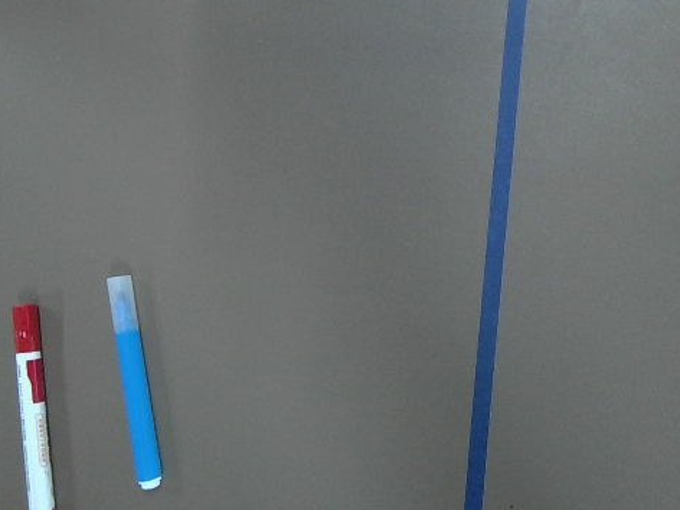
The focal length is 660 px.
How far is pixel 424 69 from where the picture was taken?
0.392 meters

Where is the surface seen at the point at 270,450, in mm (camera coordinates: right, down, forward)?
(-43, 120, 404)

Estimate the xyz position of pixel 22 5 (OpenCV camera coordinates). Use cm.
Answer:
(-21.1, -16.6, 43.6)

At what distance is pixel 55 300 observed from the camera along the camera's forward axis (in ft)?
1.411

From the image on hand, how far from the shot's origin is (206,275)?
41.3 cm

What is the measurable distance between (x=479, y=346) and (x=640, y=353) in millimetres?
86

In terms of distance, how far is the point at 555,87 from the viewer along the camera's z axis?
14.97 inches

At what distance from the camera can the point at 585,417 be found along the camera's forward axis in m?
0.375

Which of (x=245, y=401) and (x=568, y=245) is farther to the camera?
(x=245, y=401)

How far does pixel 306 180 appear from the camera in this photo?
40.3 centimetres

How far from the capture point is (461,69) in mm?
389

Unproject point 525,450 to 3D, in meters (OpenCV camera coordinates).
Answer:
(0.105, 0.111, 0.380)

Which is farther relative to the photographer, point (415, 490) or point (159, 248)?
point (159, 248)

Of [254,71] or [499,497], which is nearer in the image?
[499,497]

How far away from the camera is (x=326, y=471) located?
0.398 m

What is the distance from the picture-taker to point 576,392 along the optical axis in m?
0.376

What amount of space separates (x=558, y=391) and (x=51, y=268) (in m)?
0.324

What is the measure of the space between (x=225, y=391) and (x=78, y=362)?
102 millimetres

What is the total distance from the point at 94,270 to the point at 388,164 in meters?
0.200

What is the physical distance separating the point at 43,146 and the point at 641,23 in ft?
1.212

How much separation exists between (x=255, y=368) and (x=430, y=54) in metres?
0.214
